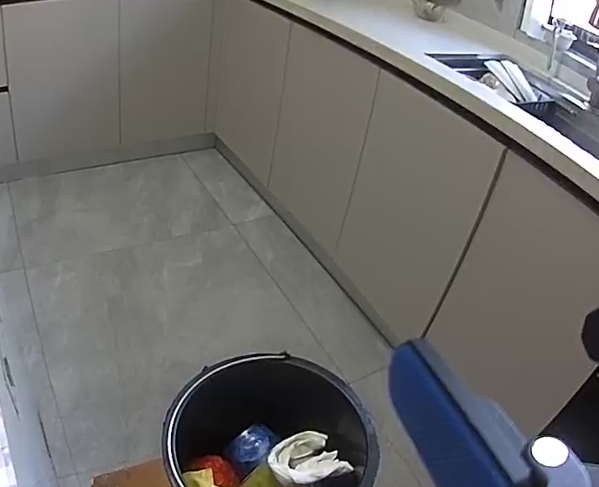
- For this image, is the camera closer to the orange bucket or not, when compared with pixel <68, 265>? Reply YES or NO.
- I can't answer that: there isn't an orange bucket in the photo.
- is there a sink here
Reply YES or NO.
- YES
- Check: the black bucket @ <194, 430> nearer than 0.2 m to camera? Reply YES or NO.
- NO
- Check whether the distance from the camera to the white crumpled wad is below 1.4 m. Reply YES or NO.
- YES
